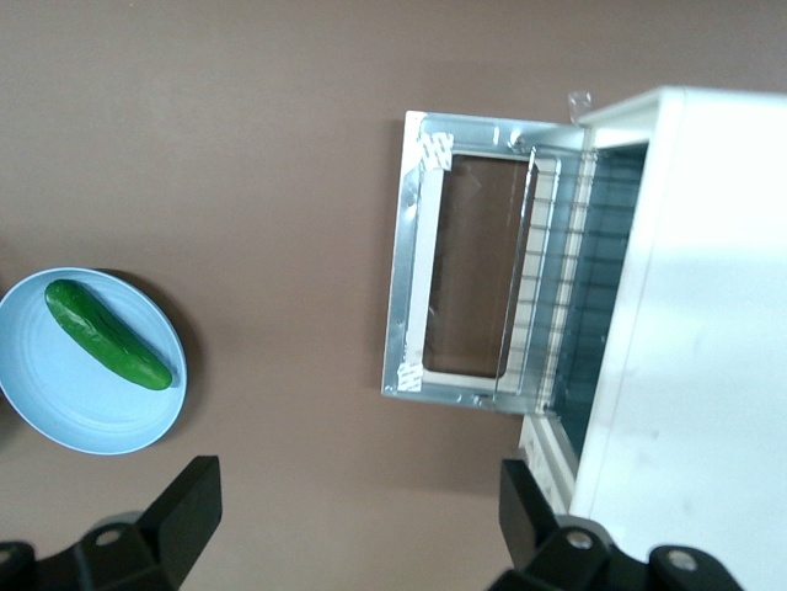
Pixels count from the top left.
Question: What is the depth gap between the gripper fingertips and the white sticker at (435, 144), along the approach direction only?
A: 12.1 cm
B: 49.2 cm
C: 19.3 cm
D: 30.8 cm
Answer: D

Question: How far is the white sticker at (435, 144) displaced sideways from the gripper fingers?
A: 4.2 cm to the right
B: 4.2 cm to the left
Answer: A

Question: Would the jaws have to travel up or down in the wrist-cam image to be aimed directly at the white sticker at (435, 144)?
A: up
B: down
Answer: A

